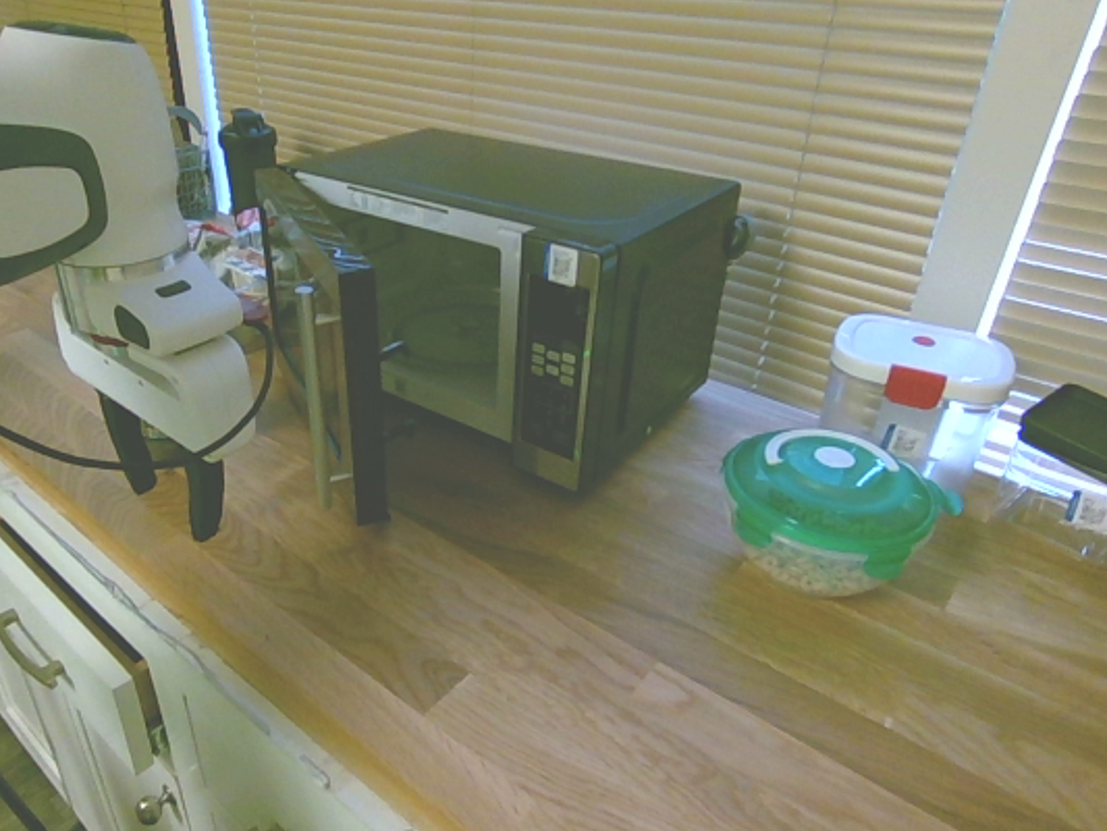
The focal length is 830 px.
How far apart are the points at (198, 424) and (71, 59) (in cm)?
21.4
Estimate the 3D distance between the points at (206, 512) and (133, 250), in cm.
19.8
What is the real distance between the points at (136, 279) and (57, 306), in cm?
13.2
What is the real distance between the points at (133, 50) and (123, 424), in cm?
27.8
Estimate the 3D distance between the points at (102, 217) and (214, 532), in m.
0.254
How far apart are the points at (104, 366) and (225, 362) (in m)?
0.124
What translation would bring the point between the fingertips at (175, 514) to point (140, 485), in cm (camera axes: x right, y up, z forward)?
-3.3, 2.1, 1.4
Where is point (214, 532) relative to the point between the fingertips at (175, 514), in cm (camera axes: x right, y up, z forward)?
3.8, -1.0, -2.7
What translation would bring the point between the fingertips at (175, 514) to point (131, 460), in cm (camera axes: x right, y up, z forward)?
-3.4, 4.2, 0.0
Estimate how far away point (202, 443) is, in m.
0.523
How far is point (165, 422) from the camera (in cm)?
55.3
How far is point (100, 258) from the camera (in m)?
0.497
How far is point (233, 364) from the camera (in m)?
0.521
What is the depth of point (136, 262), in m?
0.506
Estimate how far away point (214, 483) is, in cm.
59.2
